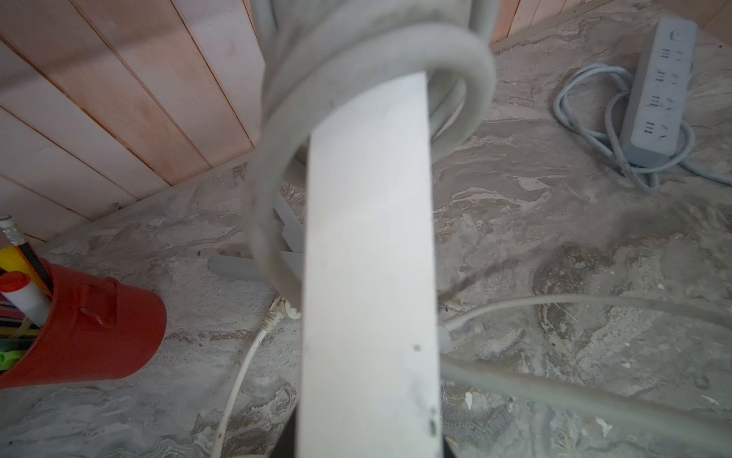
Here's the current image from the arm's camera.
viewer distance to the red cup seen at (92, 329): 215 millimeters
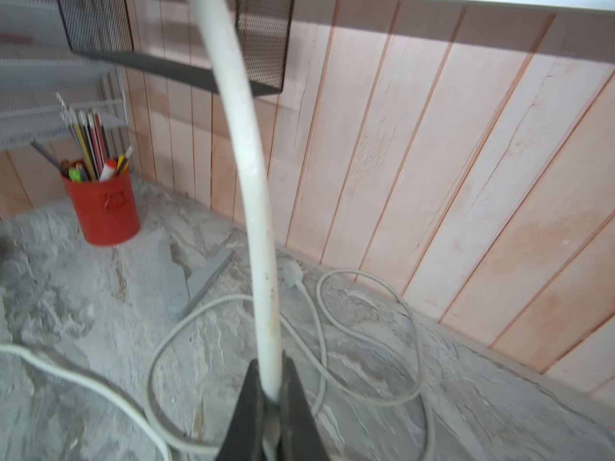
viewer distance to the red pencil cup seen at (104, 207): 365 millimeters
